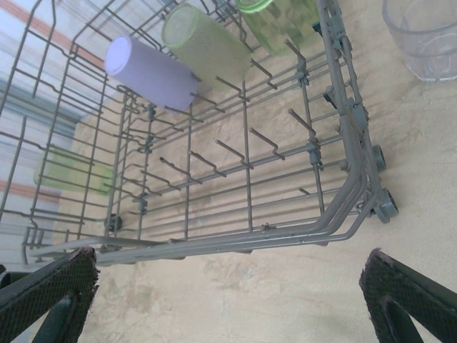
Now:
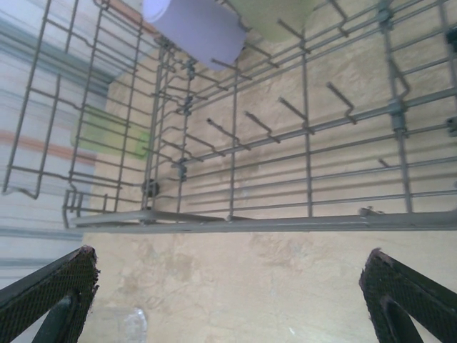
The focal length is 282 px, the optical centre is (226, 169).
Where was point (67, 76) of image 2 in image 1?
[33, 117]
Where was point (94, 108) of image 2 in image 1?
[59, 148]
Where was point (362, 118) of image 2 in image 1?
[289, 154]
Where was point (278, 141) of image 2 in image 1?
[224, 175]
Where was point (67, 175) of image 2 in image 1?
[28, 212]
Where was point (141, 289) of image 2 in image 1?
[101, 325]
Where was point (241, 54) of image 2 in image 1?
[195, 100]
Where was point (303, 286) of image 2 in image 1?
[249, 305]
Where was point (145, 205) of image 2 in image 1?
[107, 236]
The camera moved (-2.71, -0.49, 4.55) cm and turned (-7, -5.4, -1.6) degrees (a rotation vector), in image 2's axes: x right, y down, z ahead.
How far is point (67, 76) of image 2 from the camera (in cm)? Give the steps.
Match in image 1: (33, 117)
Lens distortion: small
Without the rotation = (33, 117) rotated by (7, 5.4, 1.6) degrees = (67, 80)
Parallax in y = 80 - 76 = 4 px, too small to triangulate
Estimated depth ≈ 82.4 cm
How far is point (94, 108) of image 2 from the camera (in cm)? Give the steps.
Match in image 1: (59, 148)
Lens distortion: small
Without the rotation = (59, 148) rotated by (7, 5.4, 1.6) degrees = (92, 111)
Parallax in y = 111 - 108 = 3 px, too small to triangulate
Estimated depth ≈ 47.4 cm
